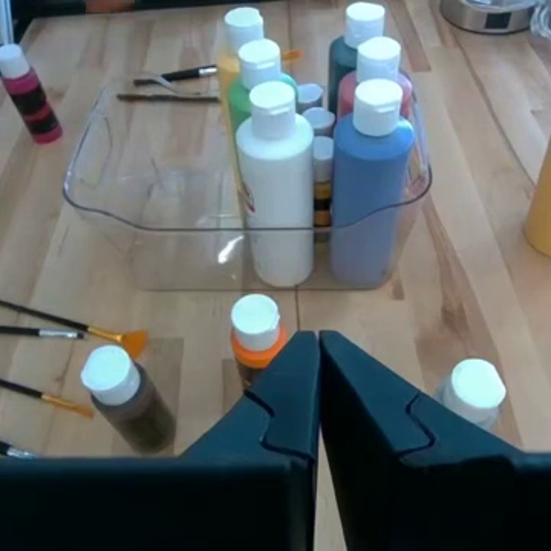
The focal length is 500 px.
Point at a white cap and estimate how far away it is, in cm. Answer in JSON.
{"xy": [256, 320], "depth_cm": 27.5}
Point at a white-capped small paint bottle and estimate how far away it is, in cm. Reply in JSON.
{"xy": [470, 392], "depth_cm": 24.4}
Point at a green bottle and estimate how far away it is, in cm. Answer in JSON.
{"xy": [259, 54], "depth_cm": 31.3}
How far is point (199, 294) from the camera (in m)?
0.411
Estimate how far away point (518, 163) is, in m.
0.481
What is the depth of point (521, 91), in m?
0.549
